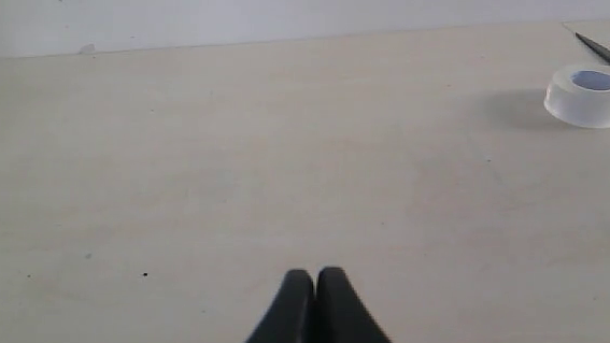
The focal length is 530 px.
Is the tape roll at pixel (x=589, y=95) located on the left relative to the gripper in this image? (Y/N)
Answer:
N.
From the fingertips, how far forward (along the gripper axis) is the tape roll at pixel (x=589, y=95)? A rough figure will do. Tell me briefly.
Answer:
Looks like 361 mm.
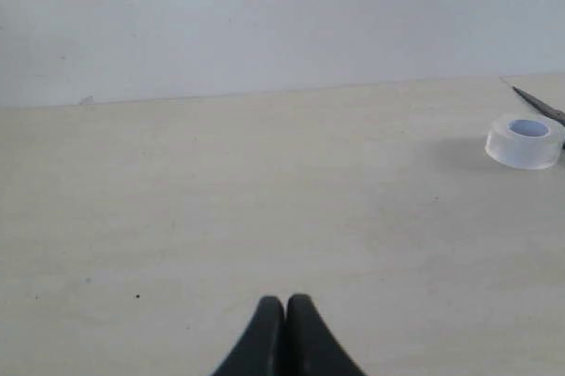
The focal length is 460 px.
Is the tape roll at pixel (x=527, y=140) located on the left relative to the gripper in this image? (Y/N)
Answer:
N.
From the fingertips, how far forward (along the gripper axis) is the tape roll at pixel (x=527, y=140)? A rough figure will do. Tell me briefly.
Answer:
Looks like 360 mm.
